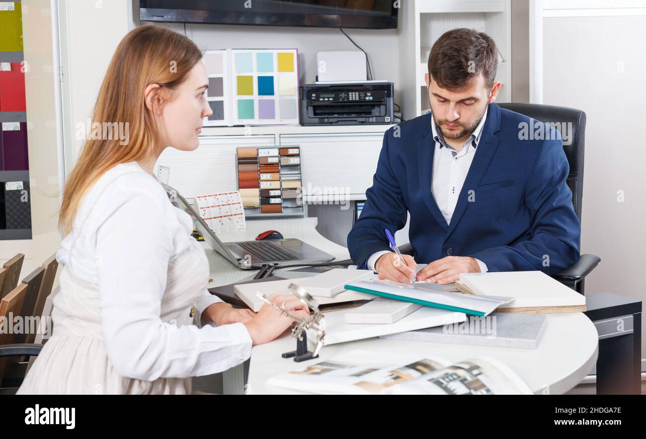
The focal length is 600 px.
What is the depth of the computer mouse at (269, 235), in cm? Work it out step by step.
Opposite edges: (255, 237), (283, 237)
Actual size ≈ 10.0 cm
Size in pixels = 283 − 255 = 28 px
Depth = focal length × actual size / size in pixels = 600 × 10.0 / 28 = 214.3 cm
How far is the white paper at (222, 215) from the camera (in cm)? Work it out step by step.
Opposite edges: (194, 208), (244, 208)
Actual size ≈ 19.8 cm
Size in pixels = 244 − 194 = 50 px
Depth = focal length × actual size / size in pixels = 600 × 19.8 / 50 = 237.6 cm
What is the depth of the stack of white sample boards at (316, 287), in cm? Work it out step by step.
Opposite edges: (237, 295), (376, 278)
Actual size ≈ 28.0 cm
Size in pixels = √((376 − 237)² + (295 − 278)²) = 140 px
Depth = focal length × actual size / size in pixels = 600 × 28.0 / 140 = 120.0 cm
